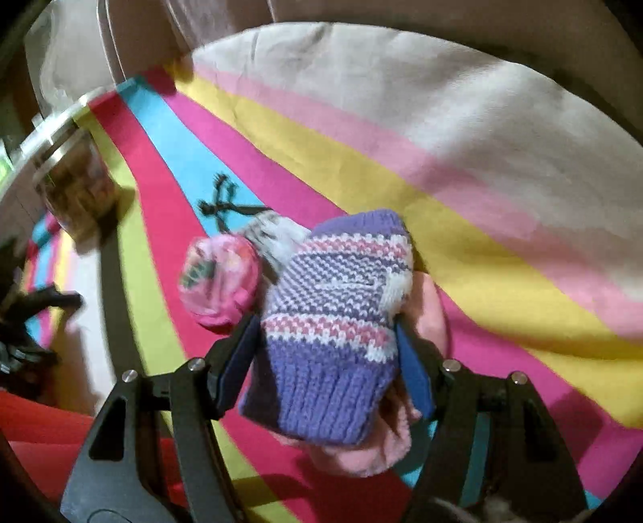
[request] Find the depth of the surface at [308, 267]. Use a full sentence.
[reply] The surface at [308, 267] sits 127 mm from the camera.
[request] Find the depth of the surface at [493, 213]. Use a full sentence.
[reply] The surface at [493, 213] sits 87 mm from the camera.
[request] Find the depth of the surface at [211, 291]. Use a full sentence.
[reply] The surface at [211, 291] sits 157 mm from the camera.
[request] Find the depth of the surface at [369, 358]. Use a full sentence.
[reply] The surface at [369, 358] sits 93 mm from the camera.
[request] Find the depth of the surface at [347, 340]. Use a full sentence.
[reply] The surface at [347, 340] sits 95 mm from the camera.
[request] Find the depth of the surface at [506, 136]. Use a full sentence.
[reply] The surface at [506, 136] sits 64 mm from the camera.
